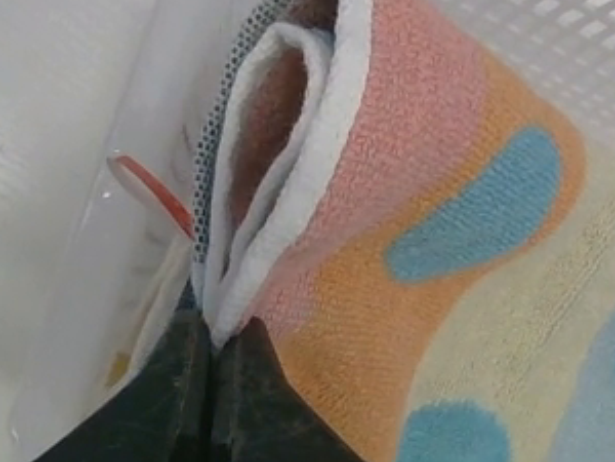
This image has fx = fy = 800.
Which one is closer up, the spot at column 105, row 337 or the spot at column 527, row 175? the spot at column 527, row 175
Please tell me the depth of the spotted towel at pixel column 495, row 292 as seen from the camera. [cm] Depth: 18.7cm.
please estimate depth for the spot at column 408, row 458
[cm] About 19.1cm from the camera.
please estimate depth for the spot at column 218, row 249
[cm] Close to 13.2cm.
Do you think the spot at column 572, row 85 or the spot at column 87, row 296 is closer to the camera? The spot at column 87, row 296 is nearer.
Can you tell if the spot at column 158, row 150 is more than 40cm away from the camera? No.
